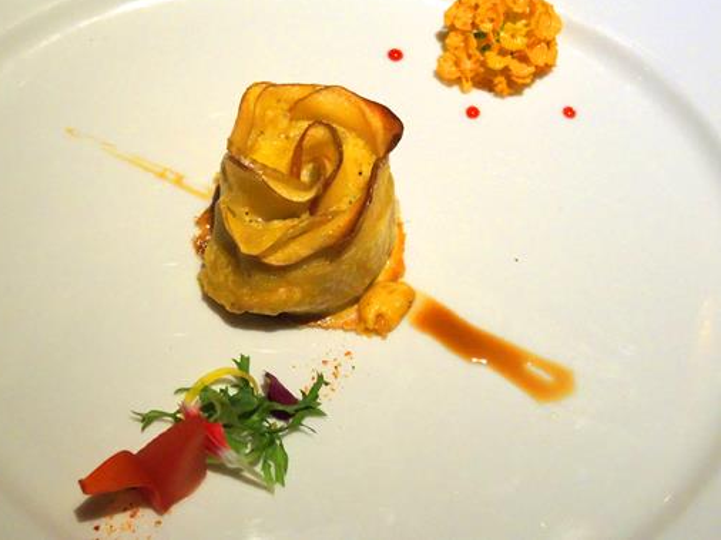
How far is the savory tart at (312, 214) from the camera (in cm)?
27.7
